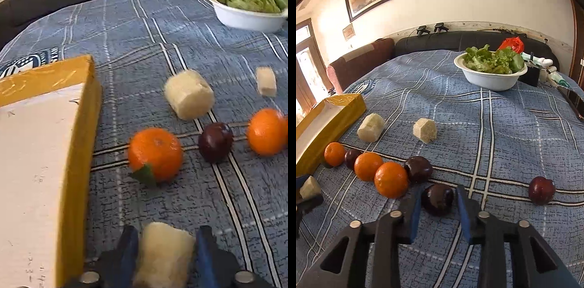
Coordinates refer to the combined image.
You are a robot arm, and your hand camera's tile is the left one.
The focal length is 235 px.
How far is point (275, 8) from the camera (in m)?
0.28
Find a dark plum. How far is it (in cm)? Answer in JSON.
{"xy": [215, 147], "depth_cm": 15.8}
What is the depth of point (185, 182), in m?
0.16
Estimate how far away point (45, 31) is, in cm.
40.8
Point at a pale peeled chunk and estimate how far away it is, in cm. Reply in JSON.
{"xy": [164, 263], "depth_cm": 10.1}
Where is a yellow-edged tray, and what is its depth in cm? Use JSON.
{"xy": [77, 159], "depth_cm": 13.3}
